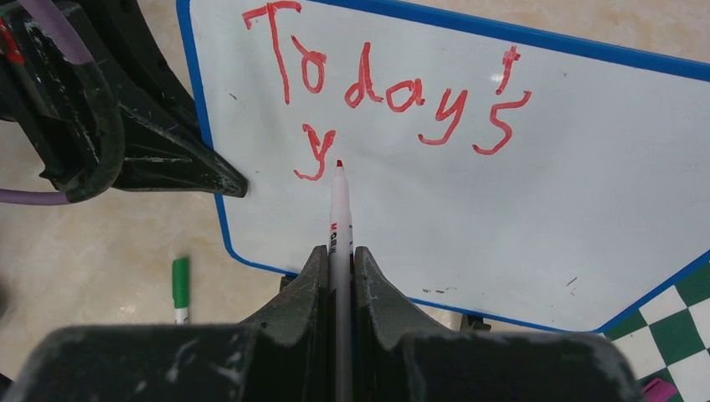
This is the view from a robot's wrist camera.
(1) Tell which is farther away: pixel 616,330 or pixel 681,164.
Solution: Pixel 616,330, it's more distant.
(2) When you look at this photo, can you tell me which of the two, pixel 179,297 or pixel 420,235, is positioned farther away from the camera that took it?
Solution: Pixel 179,297, it's more distant.
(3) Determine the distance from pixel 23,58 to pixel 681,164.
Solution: 302mm
